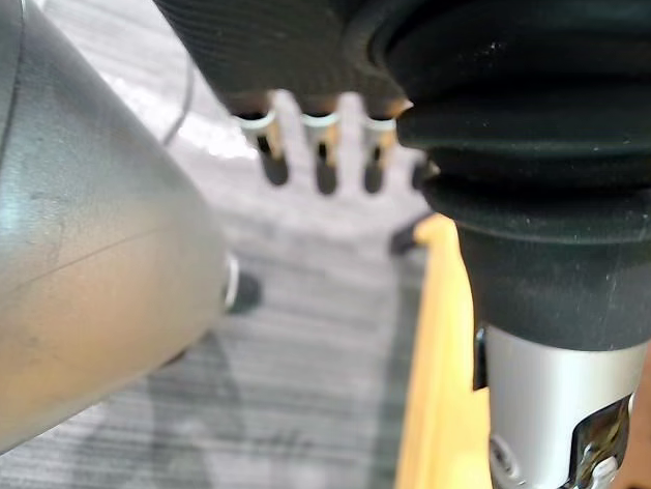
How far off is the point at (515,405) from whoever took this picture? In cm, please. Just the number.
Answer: 7.0
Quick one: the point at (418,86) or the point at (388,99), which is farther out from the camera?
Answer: point at (388,99)
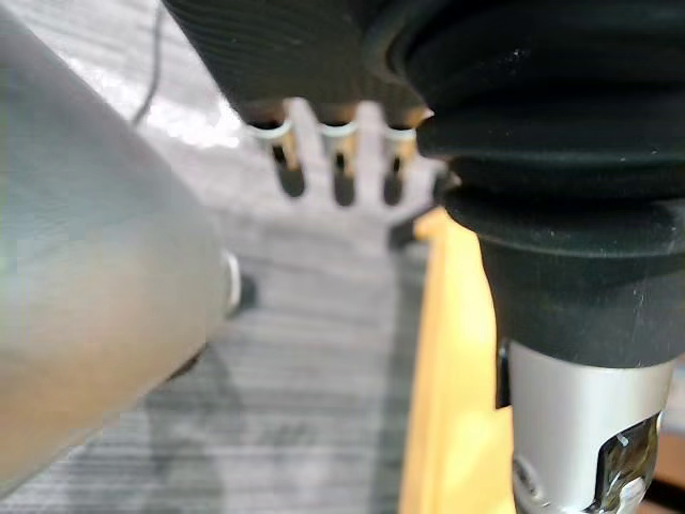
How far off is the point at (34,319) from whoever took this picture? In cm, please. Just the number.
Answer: 7.5
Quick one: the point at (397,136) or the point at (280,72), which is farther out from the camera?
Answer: point at (397,136)
